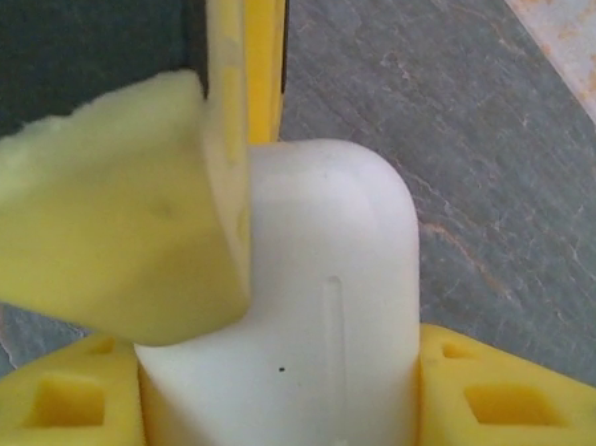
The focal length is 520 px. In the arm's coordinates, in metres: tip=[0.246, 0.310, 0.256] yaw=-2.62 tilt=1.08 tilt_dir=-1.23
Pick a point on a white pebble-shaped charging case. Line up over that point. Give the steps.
White pebble-shaped charging case: at (317, 296)
Going straight down, the gripper lands at: (292, 354)
Gap right in the image ~ -0.007 m, after correcting for the viewing angle (in raw pixels, the point is right of the landing spot)
Gap up in the image ~ 0.000 m
Image right, in the arm's axes = (cos(yaw), sin(yaw)) = (cos(-2.62), sin(-2.62)) = (-0.867, -0.498)
Image up, in the arm's axes = (-sin(yaw), cos(yaw)) = (0.498, -0.867)
Move = gap right * image right + gap up * image up = -0.007 * (-0.867, -0.498) + 0.000 * (0.498, -0.867) = (0.006, 0.003) m
New position = tip + move = (0.246, 0.310) + (0.006, 0.003) = (0.252, 0.313) m
Length of the move = sqrt(0.006**2 + 0.003**2) = 0.007 m
Lined up to begin with (within 0.02 m)? 0.007 < 0.02, so yes
